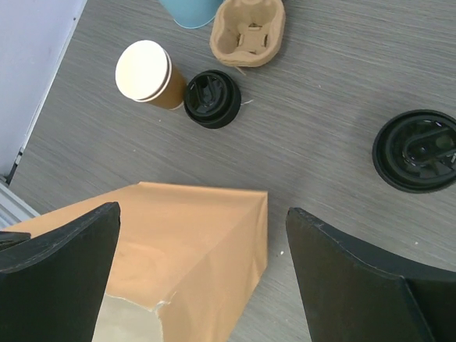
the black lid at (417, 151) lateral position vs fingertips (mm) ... right by 218
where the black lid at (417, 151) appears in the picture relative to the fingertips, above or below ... above
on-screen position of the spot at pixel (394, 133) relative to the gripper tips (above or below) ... above
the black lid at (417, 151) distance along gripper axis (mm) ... 140
